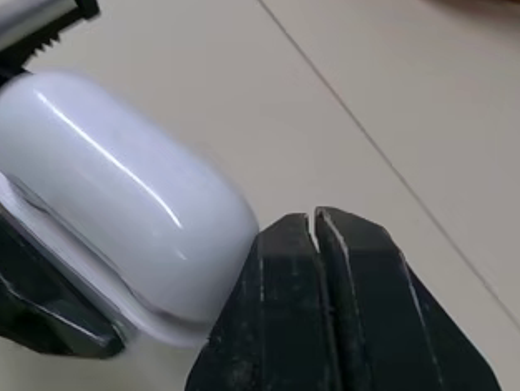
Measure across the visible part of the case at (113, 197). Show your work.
True size ≈ 2.6 cm
Opposite edges: (61, 268), (162, 132)
Size in pixels = √((162 - 61)² + (268 - 132)²) = 169 px
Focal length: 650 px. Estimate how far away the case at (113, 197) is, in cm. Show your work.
Depth = focal length × true size / size in pixels = 650 × 2.6 / 169 = 10.0 cm
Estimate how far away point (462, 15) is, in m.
0.46
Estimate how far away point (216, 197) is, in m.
0.09
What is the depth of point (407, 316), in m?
0.07
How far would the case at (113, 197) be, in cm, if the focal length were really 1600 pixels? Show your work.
Depth = focal length × true size / size in pixels = 1600 × 2.6 / 169 = 24.6 cm
